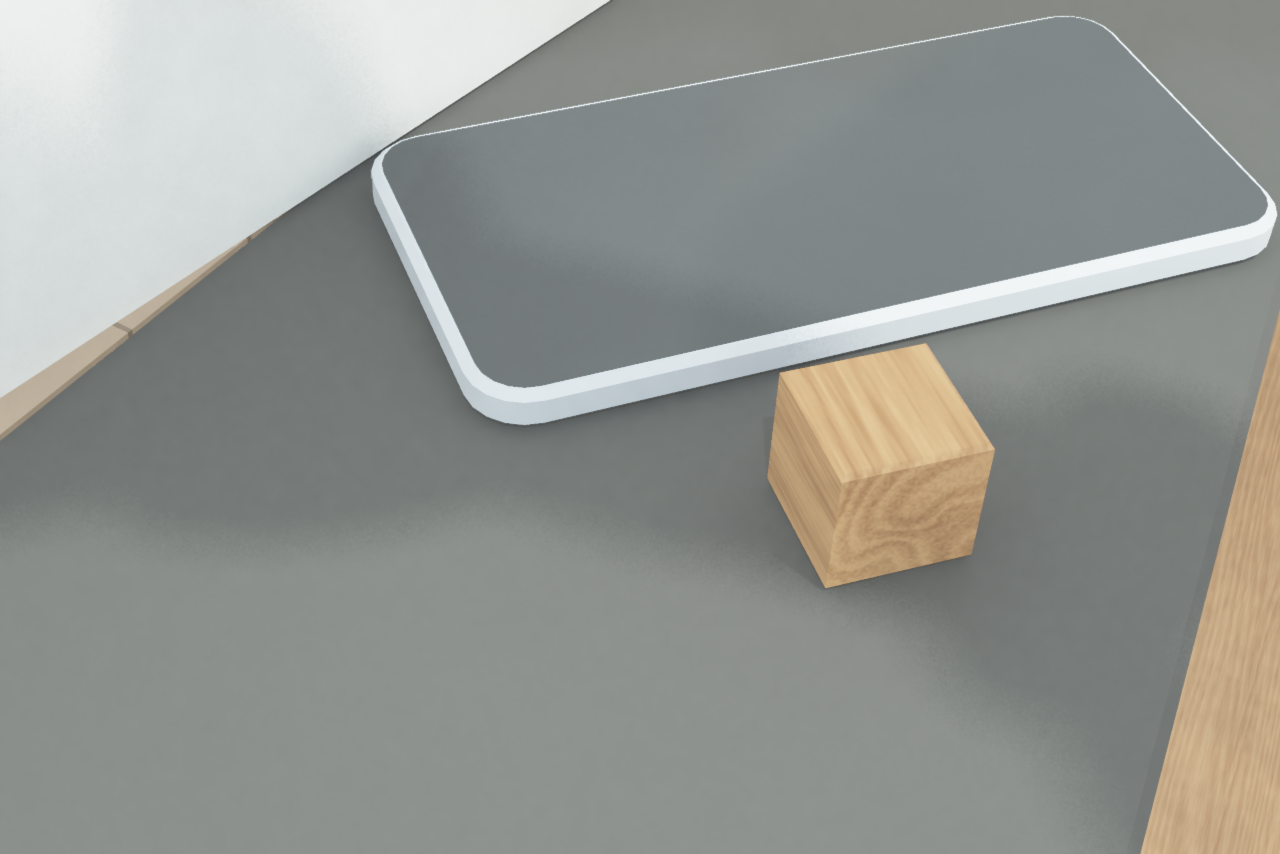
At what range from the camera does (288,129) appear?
0.368m

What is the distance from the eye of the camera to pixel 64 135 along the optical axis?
32.4cm

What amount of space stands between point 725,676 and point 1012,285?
10.0cm

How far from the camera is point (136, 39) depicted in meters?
0.327

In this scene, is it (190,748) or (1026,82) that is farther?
(1026,82)

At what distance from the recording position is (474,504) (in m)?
0.328

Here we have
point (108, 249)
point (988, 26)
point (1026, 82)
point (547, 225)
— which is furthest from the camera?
point (988, 26)

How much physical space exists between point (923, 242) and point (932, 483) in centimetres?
7.4

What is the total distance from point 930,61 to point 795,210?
0.058 meters

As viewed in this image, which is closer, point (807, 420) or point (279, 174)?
point (807, 420)

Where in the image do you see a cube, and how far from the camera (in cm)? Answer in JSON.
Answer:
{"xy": [878, 464], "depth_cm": 30.3}

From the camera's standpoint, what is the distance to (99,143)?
33.1 cm

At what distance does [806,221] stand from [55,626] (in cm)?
15.0

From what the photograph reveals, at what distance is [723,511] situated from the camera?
32.9cm

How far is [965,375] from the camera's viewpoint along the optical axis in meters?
0.355

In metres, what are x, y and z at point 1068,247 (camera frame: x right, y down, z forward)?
(0.077, -0.032, 0.369)

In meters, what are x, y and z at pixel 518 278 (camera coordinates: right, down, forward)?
(-0.021, -0.026, 0.357)

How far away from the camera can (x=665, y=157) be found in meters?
0.384
